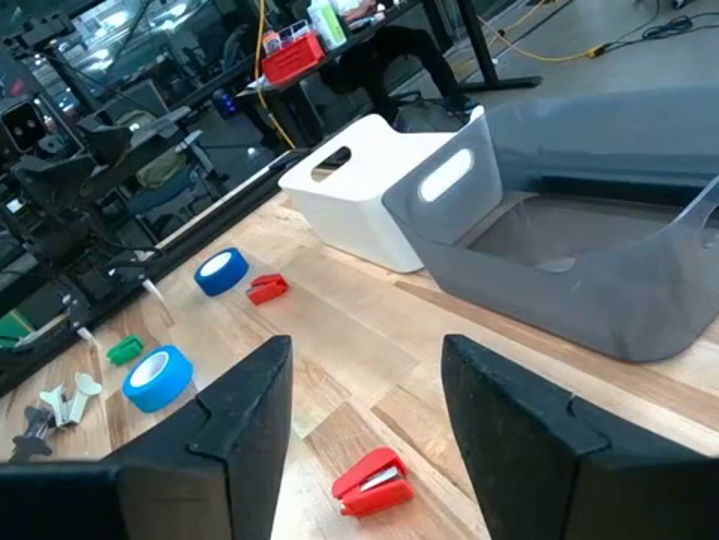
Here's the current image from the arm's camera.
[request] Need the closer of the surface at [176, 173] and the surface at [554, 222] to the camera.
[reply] surface at [554, 222]
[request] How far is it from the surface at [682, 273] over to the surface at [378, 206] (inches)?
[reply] 7.9
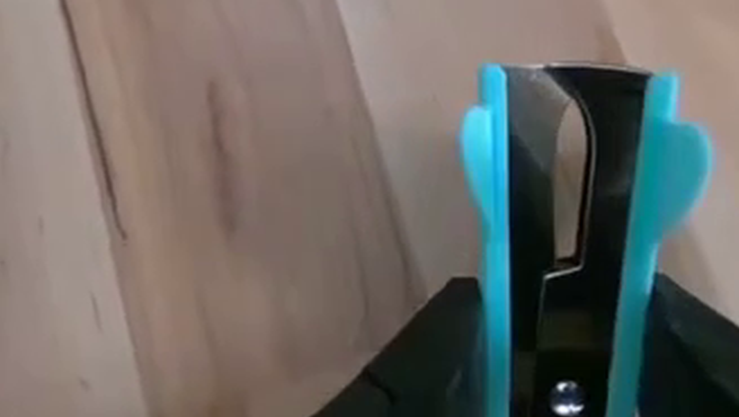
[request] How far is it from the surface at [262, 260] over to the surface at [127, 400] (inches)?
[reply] 1.1
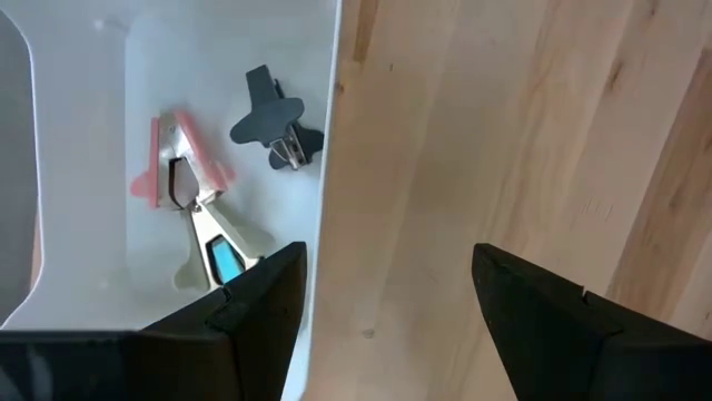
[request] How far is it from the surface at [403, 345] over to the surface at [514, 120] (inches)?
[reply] 6.1
